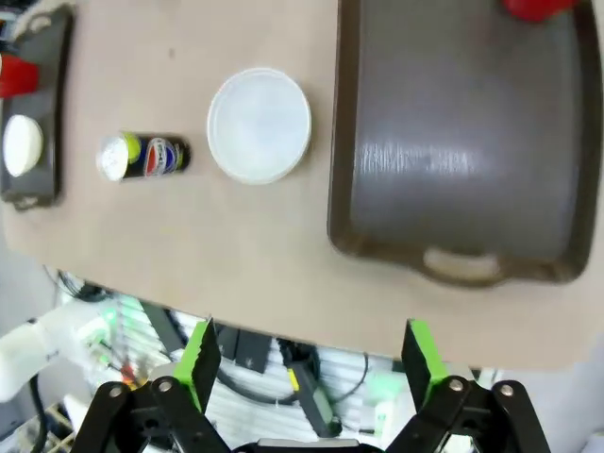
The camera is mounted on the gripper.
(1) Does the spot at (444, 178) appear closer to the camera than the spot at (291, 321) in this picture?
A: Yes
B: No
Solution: A: Yes
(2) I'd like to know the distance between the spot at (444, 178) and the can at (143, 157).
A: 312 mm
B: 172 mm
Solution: A: 312 mm
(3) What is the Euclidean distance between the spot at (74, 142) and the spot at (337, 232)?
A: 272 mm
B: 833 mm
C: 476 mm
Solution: C: 476 mm
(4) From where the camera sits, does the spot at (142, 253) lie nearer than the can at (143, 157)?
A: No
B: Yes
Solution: A: No
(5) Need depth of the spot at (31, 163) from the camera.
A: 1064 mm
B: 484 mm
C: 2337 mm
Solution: B: 484 mm
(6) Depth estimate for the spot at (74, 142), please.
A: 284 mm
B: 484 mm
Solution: B: 484 mm
